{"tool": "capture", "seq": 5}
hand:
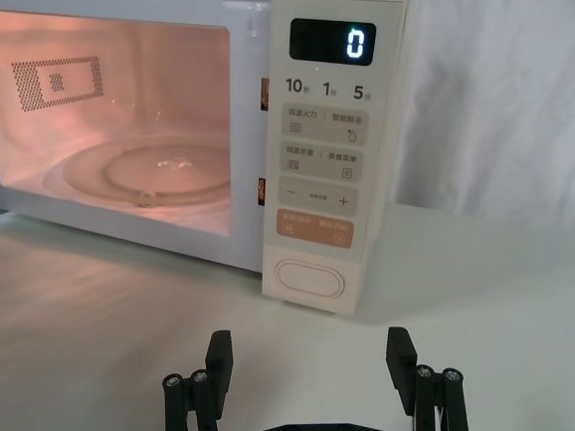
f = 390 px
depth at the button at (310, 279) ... 31 centimetres
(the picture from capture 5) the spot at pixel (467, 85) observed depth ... 54 centimetres
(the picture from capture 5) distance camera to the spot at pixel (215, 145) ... 56 centimetres
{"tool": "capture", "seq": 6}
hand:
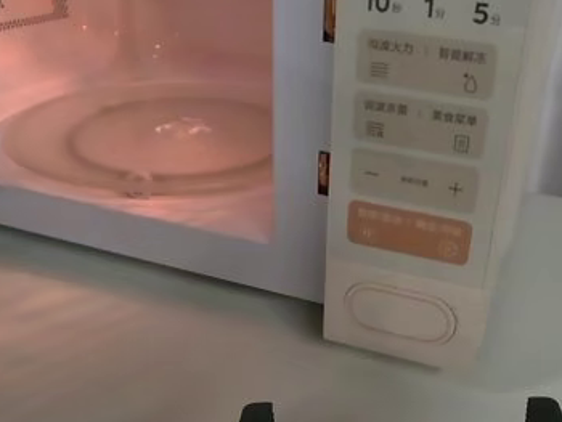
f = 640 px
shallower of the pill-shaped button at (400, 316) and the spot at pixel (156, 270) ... The pill-shaped button at (400, 316)
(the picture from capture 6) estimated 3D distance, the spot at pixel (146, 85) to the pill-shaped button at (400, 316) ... 38 centimetres
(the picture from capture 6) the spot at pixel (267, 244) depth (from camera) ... 35 centimetres
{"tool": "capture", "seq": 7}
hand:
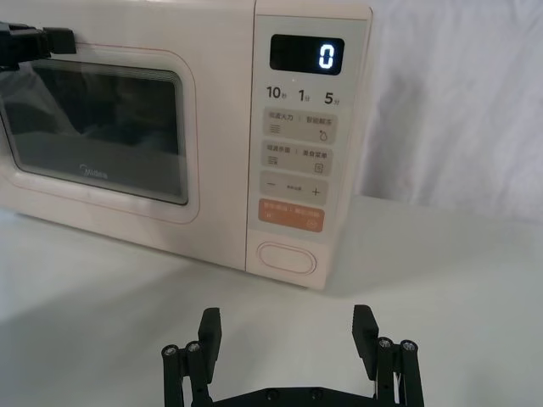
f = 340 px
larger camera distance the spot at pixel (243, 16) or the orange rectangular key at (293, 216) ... The orange rectangular key at (293, 216)
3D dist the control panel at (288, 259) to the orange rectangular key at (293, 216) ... 5 centimetres
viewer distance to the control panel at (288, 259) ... 31 centimetres
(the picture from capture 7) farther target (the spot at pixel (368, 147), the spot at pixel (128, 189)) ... The spot at pixel (368, 147)
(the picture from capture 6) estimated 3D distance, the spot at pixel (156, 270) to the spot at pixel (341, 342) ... 14 centimetres
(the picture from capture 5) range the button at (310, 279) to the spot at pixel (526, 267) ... 27 centimetres
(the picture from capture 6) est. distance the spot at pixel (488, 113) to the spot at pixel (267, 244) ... 15 centimetres
